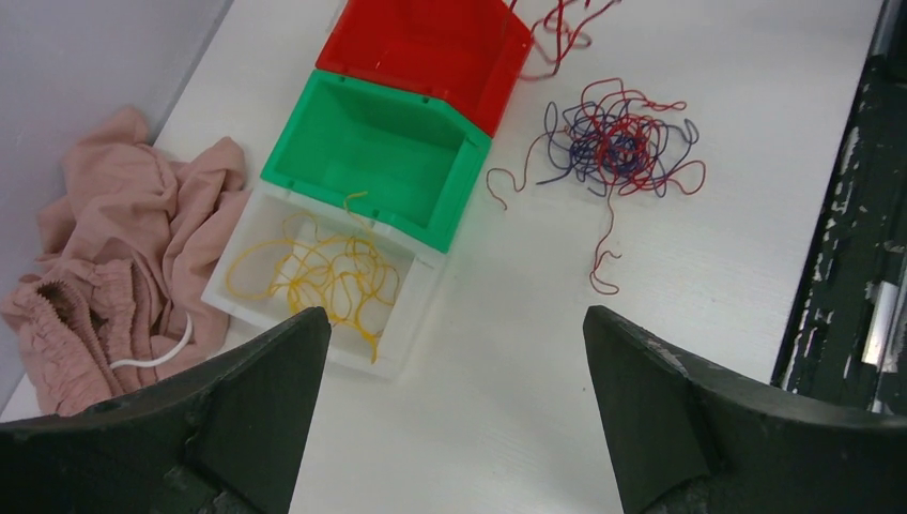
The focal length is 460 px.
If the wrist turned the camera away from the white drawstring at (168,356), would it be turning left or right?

right

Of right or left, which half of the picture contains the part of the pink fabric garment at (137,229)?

left

